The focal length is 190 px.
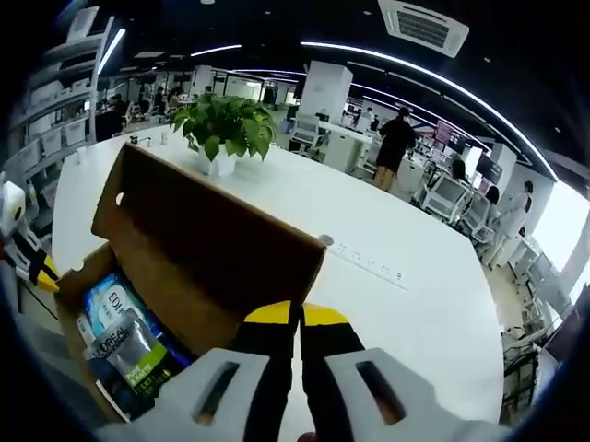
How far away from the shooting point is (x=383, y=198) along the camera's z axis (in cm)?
82.9

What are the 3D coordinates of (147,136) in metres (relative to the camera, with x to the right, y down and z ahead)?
(-1.012, -0.556, 0.959)

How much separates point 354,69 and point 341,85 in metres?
0.721

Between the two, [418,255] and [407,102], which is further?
[407,102]

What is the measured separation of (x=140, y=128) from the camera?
3.623 m

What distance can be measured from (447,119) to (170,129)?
6.835 m

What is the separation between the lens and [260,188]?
2.109 feet

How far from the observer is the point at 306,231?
1.644ft

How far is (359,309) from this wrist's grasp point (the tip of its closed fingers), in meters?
0.259

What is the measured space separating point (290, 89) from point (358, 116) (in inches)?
87.51

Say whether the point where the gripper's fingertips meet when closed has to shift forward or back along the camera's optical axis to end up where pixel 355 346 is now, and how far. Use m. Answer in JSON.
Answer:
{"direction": "back", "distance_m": 0.066}

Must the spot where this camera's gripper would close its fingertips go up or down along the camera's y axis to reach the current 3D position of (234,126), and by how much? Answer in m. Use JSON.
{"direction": "up", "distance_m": 0.333}

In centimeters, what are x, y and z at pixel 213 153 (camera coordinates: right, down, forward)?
(-23.3, -18.3, 49.5)

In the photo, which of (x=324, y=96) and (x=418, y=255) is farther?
(x=324, y=96)

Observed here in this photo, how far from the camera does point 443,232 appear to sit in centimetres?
70.9

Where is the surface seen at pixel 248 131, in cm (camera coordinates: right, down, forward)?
(-13.9, -25.5, 52.1)

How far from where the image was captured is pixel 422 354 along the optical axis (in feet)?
0.798

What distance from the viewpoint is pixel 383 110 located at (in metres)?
5.053

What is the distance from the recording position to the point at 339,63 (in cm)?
407.4

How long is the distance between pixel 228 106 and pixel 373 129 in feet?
19.406

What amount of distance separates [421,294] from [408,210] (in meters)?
0.520

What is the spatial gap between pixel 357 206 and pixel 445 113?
251.26 inches

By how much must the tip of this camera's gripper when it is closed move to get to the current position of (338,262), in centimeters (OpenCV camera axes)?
(8.7, 4.8, 30.1)

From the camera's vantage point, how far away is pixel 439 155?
2.439 meters

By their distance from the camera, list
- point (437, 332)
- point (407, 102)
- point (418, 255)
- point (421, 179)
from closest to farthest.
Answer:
point (437, 332) < point (418, 255) < point (421, 179) < point (407, 102)

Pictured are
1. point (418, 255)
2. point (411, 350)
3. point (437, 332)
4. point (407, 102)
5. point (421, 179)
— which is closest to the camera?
point (411, 350)
